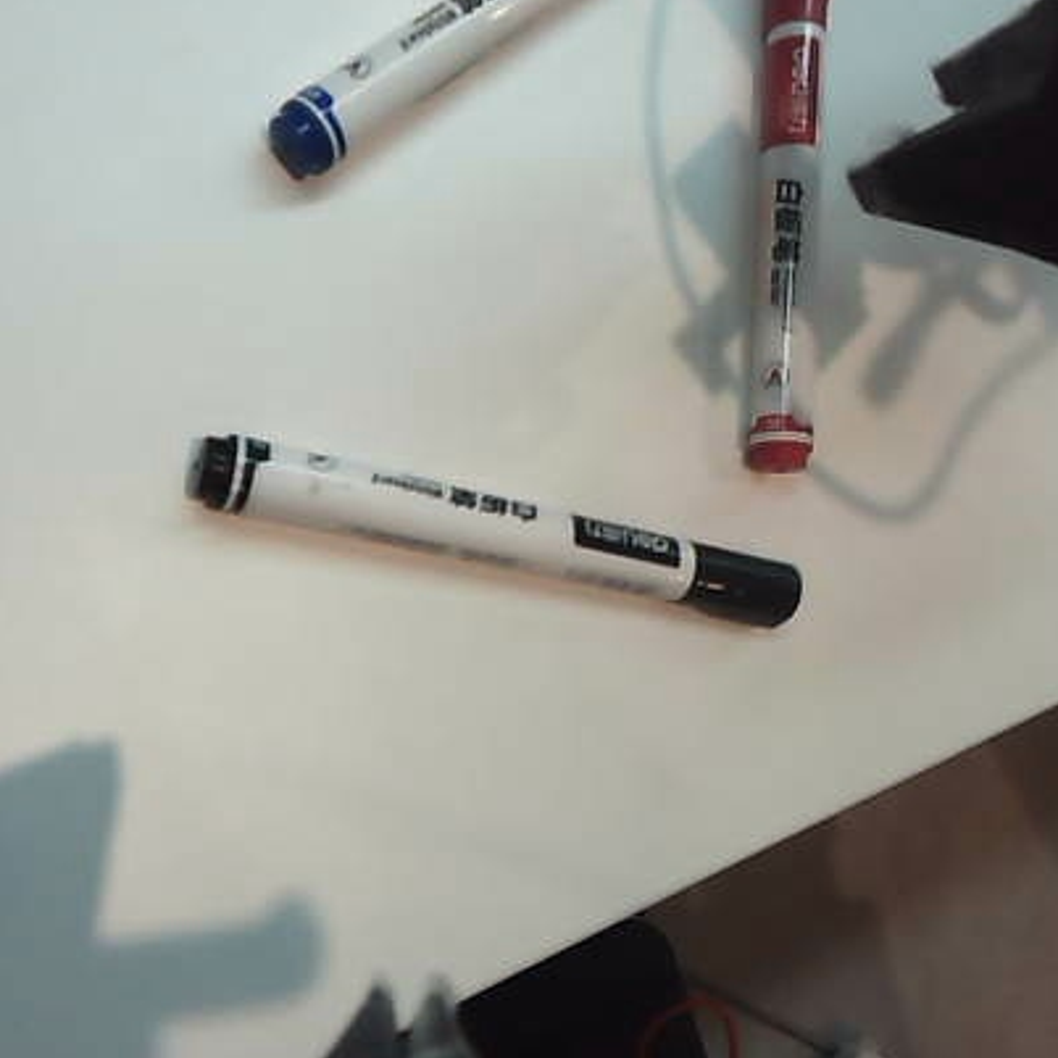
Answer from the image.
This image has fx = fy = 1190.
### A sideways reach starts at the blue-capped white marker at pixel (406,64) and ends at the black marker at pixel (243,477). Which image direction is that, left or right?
left

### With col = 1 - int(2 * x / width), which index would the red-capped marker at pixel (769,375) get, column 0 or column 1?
column 0

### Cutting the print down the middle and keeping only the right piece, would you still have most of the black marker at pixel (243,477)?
no

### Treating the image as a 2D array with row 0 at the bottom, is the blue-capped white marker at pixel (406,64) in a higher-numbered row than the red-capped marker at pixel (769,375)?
yes

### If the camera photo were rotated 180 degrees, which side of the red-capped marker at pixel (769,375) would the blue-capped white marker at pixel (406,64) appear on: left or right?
right

